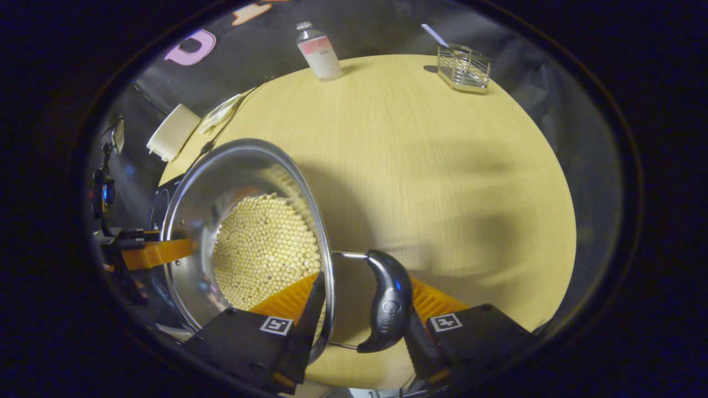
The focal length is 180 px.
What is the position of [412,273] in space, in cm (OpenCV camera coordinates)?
(4.9, 6.6, 13.6)

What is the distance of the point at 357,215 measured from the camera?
166mm

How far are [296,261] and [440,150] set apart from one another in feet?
0.646

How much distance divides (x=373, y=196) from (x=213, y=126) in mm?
513

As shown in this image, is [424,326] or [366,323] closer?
[424,326]

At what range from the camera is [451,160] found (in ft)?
0.540

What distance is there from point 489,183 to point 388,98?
191 mm

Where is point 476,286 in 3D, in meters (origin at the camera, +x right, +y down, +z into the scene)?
(0.109, 0.083, 0.116)

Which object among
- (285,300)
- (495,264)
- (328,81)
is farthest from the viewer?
(328,81)

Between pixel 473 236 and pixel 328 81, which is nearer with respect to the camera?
pixel 473 236

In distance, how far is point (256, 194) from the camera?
19.0 centimetres

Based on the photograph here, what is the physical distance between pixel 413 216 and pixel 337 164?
10.2cm

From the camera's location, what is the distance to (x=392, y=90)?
8.87 inches

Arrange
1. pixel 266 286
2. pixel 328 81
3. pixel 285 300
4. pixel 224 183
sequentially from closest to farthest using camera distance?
pixel 285 300 → pixel 266 286 → pixel 224 183 → pixel 328 81

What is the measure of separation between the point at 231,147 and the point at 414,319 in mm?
219

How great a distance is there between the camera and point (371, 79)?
9.85 inches

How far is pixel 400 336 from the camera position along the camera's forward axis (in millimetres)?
71

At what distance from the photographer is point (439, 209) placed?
0.493 ft

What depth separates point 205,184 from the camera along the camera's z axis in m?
0.162

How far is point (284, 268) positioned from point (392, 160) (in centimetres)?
16.7

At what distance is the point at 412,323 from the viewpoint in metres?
0.071

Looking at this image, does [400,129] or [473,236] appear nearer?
[473,236]

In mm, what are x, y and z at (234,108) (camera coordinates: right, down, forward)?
(-344, -313, 351)
